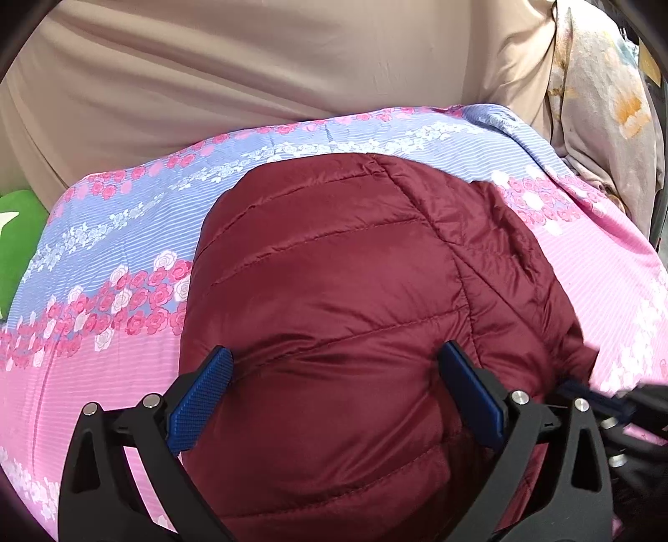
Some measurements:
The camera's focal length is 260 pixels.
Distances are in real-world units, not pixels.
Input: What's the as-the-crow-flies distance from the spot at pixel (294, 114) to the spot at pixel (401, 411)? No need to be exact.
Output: Around 48 cm
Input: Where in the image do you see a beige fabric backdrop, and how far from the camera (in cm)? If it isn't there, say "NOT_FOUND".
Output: (251, 63), 30 cm
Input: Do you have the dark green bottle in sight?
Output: No
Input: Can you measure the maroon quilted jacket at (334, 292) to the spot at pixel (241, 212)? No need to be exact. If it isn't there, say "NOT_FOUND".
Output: Around 9 cm
